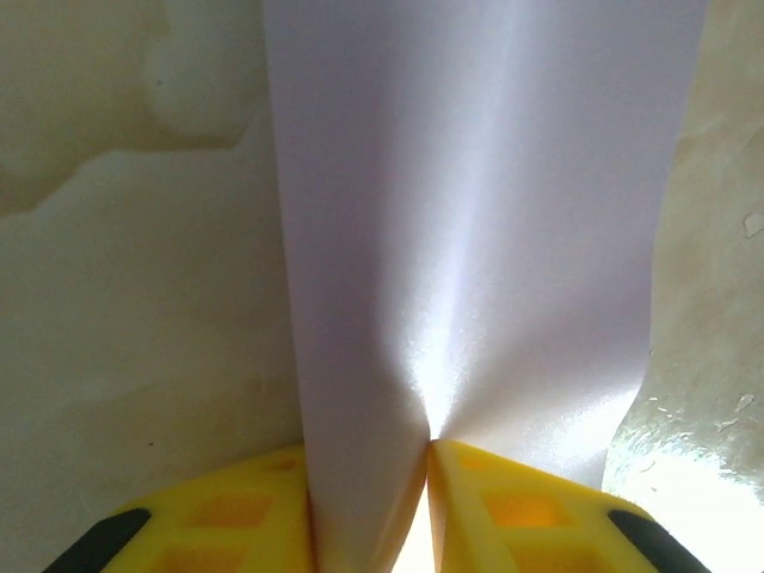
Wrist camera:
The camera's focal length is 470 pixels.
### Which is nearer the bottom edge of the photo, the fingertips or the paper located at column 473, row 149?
the fingertips

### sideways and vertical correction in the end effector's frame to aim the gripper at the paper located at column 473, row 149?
16 mm right, 58 mm up

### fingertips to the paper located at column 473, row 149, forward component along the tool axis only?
~14 mm

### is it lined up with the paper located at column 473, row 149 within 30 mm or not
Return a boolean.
false

